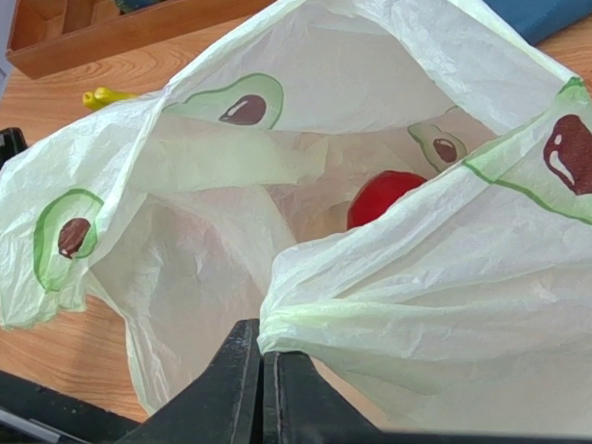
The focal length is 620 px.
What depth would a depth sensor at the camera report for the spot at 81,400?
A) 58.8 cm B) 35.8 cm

A)

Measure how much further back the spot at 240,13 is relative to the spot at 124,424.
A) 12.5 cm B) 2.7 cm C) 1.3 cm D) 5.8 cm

A)

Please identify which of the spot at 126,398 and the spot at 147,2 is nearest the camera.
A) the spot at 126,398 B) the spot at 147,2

A)

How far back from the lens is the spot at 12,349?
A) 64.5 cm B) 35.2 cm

A)

